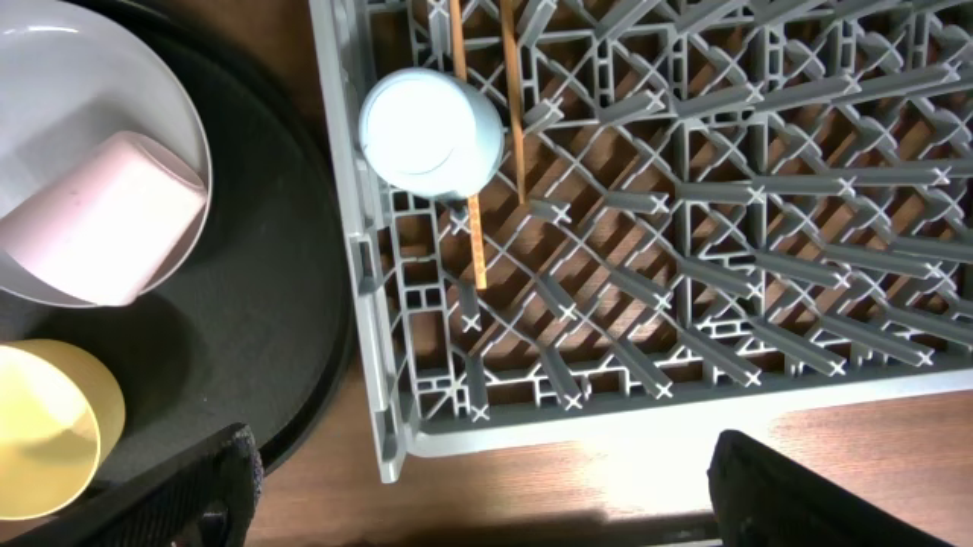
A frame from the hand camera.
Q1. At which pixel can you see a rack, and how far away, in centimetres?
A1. (760, 228), 34.7 centimetres

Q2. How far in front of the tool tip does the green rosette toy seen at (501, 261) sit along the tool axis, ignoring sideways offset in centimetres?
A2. no green rosette toy in view

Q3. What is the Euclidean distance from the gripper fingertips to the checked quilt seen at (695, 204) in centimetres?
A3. checked quilt not found

